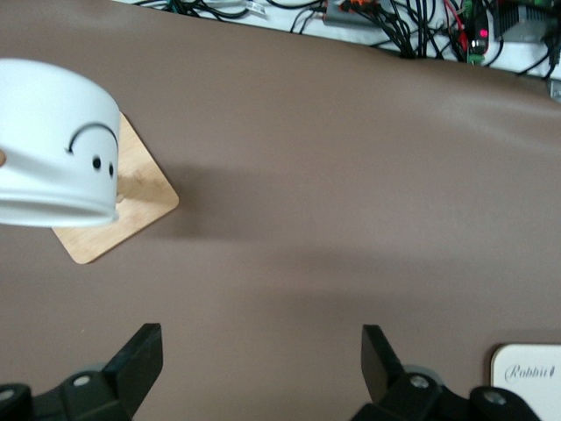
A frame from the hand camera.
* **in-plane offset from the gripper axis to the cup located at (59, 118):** Left 12 cm / up 12 cm.
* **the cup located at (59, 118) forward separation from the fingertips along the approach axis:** 5 cm.
